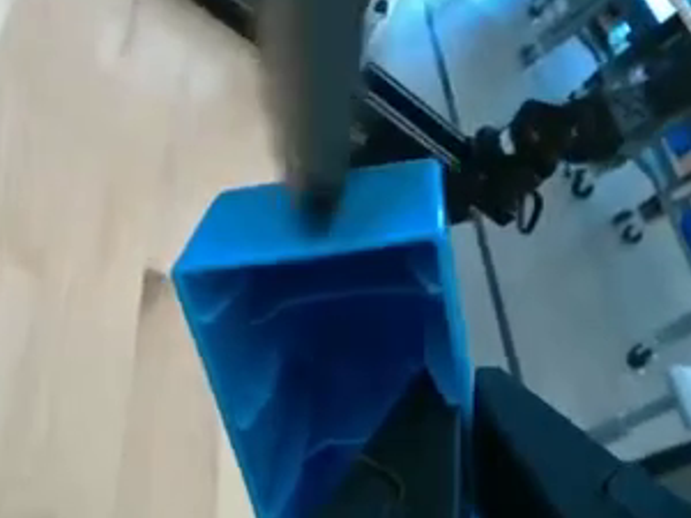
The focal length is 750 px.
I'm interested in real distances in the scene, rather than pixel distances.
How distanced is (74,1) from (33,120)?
10.9 cm

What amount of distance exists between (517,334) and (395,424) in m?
2.753

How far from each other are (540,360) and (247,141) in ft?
8.049

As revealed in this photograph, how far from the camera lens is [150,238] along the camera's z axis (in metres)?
0.380

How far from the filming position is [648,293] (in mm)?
4137

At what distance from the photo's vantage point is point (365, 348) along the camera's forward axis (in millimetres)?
111

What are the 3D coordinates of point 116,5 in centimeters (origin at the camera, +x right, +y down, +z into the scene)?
(-13.9, -15.5, 46.5)

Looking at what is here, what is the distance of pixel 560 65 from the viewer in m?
4.842

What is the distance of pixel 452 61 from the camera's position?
3689 mm

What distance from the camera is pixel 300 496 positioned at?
4.27 inches

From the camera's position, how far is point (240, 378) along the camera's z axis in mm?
96

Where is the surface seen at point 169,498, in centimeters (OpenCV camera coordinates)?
(-7.1, 9.8, 30.7)

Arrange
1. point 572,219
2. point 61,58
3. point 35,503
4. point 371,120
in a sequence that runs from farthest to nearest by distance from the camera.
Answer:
point 572,219 > point 371,120 > point 61,58 > point 35,503

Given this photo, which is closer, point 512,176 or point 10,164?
point 10,164

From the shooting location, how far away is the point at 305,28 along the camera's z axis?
8.3 cm

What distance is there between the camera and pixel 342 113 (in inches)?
3.26

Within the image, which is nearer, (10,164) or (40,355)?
(40,355)

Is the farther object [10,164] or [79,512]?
[10,164]

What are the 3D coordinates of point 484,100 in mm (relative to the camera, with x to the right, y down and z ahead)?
(706, -798, 3723)

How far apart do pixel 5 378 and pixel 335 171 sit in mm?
243

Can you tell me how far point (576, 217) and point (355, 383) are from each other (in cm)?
417.4

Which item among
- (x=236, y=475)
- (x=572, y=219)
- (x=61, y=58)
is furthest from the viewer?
(x=572, y=219)

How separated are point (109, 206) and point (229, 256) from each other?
11.90 inches
